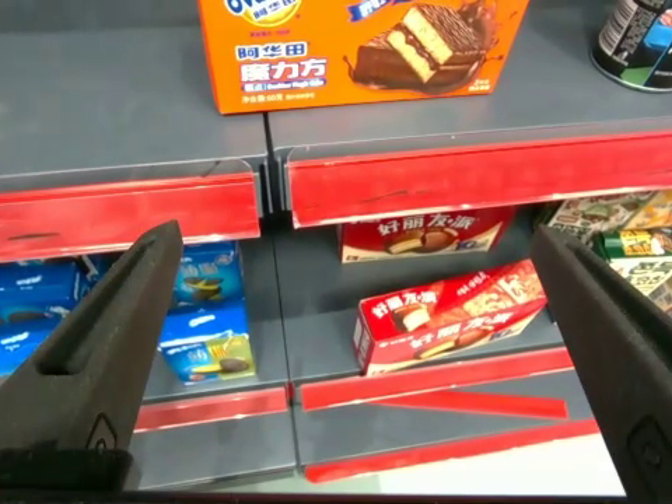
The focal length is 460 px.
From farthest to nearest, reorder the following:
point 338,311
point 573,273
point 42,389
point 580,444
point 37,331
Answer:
point 580,444 → point 338,311 → point 37,331 → point 573,273 → point 42,389

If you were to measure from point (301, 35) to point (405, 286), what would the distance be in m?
0.485

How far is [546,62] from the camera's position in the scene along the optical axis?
33.2 centimetres

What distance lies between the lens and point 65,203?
26.3cm

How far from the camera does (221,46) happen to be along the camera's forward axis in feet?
0.842

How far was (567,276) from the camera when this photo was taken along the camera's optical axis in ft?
0.351

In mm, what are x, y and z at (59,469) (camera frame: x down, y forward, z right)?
(29, 59, -37)

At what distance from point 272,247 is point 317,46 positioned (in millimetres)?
473

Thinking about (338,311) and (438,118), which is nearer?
(438,118)

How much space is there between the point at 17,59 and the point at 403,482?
40.88 inches

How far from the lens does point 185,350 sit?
0.515m

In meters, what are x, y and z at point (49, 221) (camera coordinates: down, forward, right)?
(-0.018, 0.267, -0.172)

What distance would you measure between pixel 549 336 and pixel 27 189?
0.642m

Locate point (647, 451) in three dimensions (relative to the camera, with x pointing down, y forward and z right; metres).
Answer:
(0.034, 0.079, 0.054)

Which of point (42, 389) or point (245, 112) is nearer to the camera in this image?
point (42, 389)

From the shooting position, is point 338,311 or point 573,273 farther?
point 338,311

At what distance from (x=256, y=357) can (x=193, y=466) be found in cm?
38.9

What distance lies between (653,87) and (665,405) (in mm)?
319

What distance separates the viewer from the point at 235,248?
0.569 meters

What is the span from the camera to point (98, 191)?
0.265 meters

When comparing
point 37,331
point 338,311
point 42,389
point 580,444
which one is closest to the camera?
point 42,389

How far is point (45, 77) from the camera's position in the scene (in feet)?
0.977

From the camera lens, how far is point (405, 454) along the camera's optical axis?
0.936 metres
